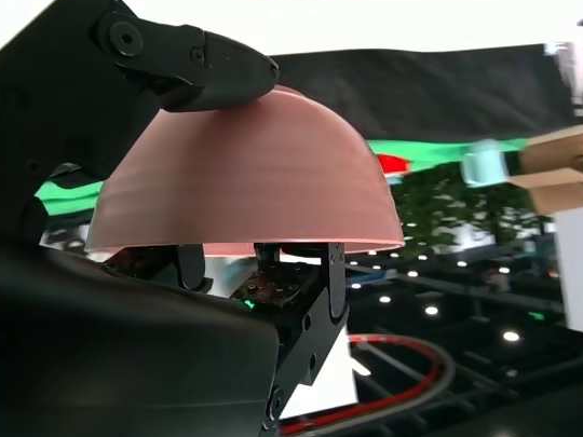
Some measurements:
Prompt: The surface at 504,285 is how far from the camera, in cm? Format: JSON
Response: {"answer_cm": 528.7}

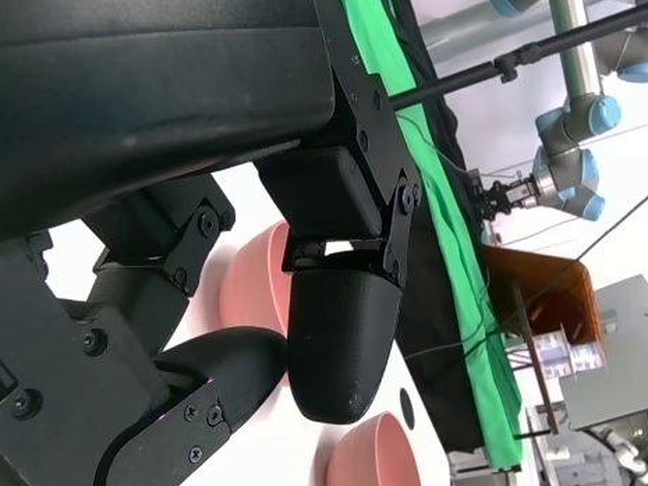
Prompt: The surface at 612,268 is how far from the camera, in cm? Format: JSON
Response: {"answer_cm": 218.2}

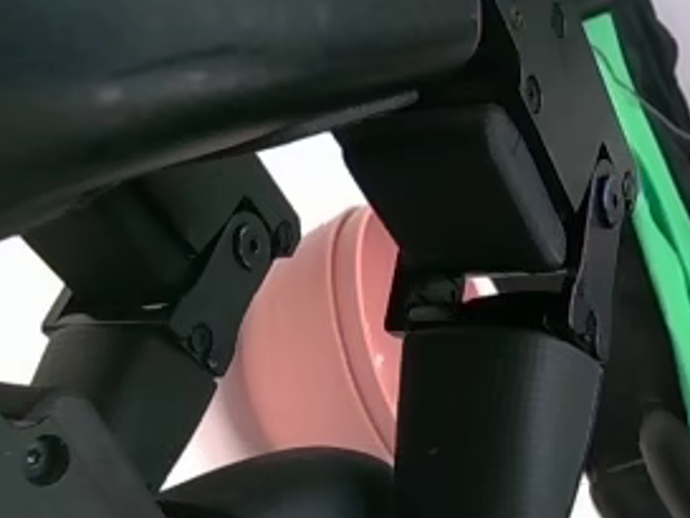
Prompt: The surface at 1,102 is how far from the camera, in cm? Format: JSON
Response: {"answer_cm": 6.5}

